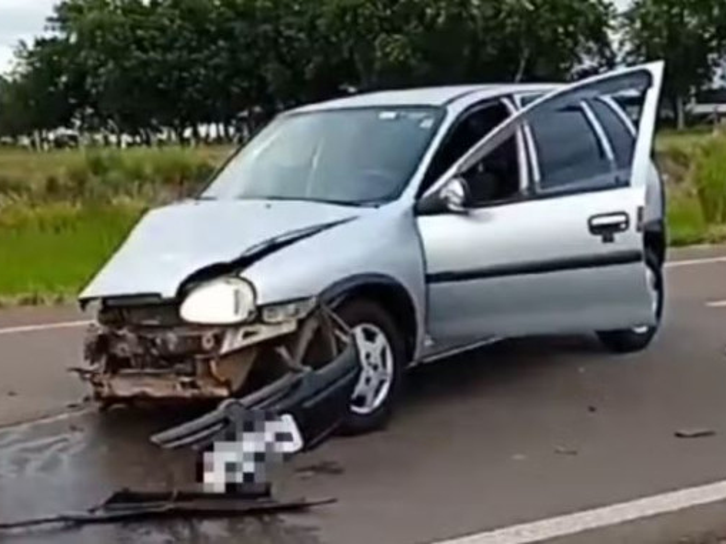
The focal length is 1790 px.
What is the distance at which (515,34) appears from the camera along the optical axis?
7465cm

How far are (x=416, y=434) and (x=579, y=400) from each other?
1290 mm

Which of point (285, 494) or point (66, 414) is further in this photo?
point (66, 414)

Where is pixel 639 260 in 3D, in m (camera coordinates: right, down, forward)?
(1.52, -0.06, 9.84)

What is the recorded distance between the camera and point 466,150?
9667mm

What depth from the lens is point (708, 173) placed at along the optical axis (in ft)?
75.3

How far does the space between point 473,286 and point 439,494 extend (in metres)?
1.95

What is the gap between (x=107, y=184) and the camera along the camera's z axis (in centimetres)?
3075

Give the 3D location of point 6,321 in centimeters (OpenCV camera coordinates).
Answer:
(-273, 38, 1364)

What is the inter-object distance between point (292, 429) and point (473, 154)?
233cm

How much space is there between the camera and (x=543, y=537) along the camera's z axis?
6.66 m

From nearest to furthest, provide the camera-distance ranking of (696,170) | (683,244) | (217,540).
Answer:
(217,540), (683,244), (696,170)

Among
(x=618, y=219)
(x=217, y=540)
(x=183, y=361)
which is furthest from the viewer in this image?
(x=618, y=219)

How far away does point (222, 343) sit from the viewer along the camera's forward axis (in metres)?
8.23

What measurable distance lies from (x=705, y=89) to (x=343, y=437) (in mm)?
72365

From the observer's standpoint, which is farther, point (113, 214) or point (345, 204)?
point (113, 214)

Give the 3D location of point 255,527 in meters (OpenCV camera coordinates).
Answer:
(-0.42, 1.00, 6.98)

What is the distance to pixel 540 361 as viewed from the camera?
10880 mm

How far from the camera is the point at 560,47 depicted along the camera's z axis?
75.0 m

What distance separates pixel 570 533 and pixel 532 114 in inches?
141

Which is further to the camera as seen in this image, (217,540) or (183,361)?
(183,361)

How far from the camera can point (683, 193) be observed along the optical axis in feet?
78.1

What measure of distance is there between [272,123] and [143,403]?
2604 mm
